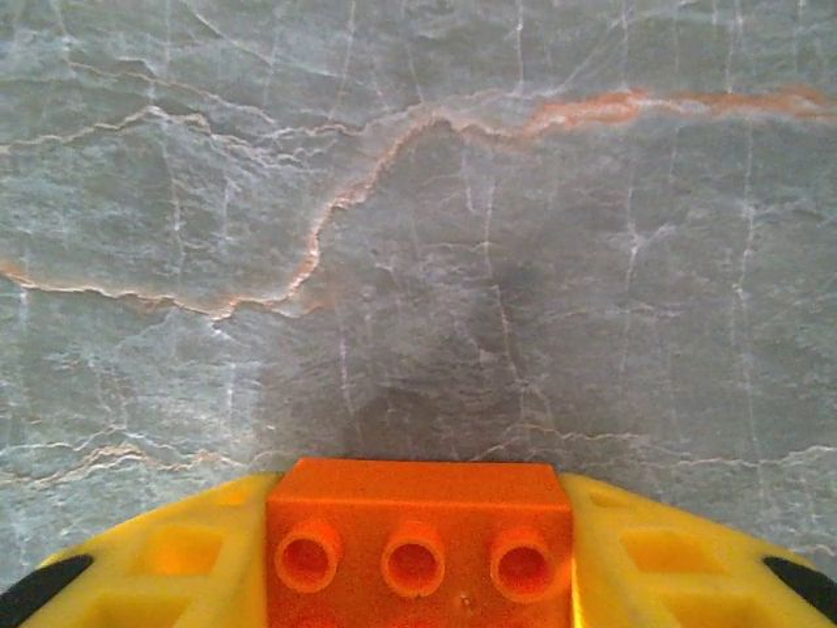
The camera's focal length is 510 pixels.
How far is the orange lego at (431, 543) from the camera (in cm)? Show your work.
Real size ≈ 4.7 cm
Edges: (267, 543), (572, 543)
Size in pixels = 572 − 267 = 305 px
Distance from the camera = focal length × real size ÷ size in pixels = 510 × 4.7 ÷ 305 = 7.9 cm
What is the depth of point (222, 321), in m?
0.10
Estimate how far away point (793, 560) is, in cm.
6.5
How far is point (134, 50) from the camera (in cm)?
10.1
